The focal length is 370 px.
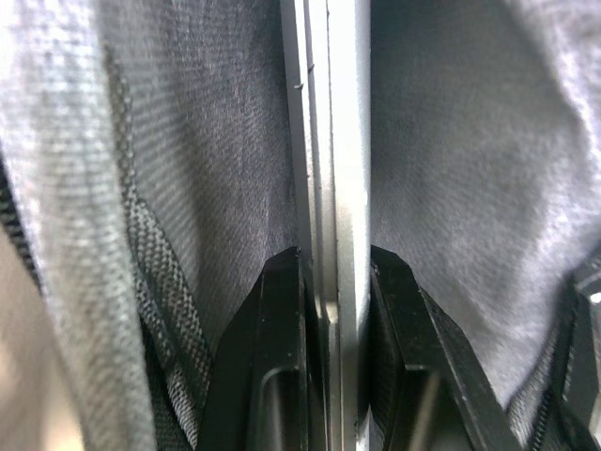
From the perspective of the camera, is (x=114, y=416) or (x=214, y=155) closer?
(x=114, y=416)

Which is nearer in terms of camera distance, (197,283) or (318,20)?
(318,20)

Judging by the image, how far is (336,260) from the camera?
66mm

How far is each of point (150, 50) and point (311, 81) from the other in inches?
1.09

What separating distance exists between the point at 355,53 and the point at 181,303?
0.056 metres

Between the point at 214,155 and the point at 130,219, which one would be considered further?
the point at 214,155

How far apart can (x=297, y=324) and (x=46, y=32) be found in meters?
0.056

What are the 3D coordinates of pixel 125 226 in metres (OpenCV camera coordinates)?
(-0.028, 0.000, 0.058)

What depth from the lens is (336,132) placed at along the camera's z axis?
2.45 inches

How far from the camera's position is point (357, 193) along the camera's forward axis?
0.065 meters

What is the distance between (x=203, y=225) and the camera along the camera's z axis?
0.274ft

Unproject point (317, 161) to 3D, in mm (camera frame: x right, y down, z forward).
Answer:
(3, -11, 64)

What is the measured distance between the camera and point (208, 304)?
8.8 centimetres

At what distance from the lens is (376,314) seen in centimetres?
6.9

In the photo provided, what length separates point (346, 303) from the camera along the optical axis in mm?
68

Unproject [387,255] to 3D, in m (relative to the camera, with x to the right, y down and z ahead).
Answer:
(0.019, 0.007, 0.082)

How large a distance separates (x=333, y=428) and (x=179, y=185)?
0.191 ft

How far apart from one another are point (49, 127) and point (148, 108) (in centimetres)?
1.6

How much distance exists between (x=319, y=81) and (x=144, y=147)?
0.104 ft

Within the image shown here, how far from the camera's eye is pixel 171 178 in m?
0.071

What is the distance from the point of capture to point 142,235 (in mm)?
64
